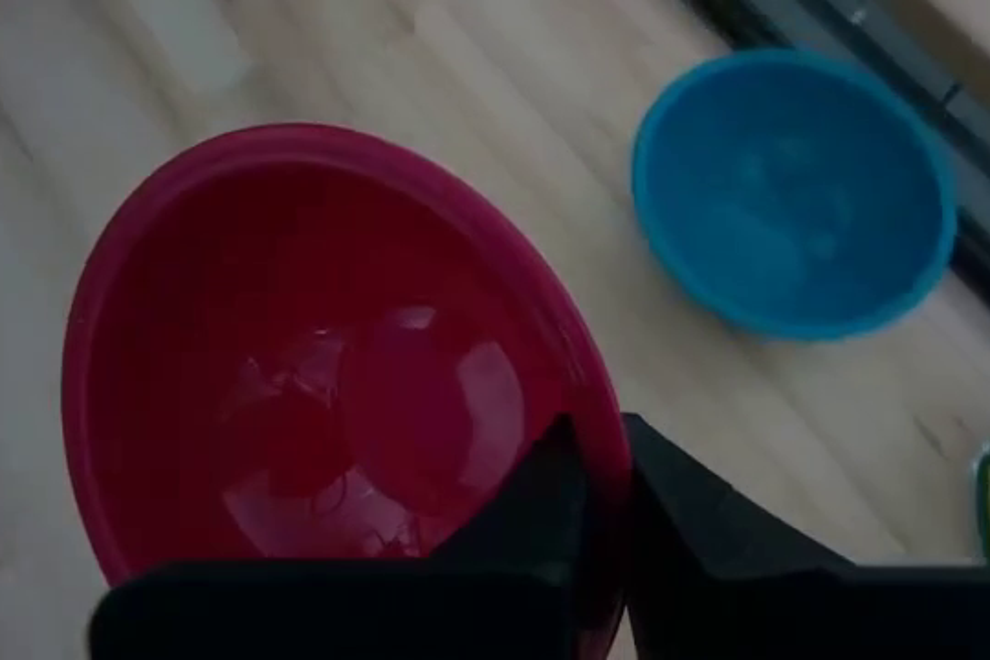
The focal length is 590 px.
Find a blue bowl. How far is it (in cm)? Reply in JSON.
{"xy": [794, 191], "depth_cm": 33.4}
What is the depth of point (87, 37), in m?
0.37
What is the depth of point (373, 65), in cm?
37.4
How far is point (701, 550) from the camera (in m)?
0.06
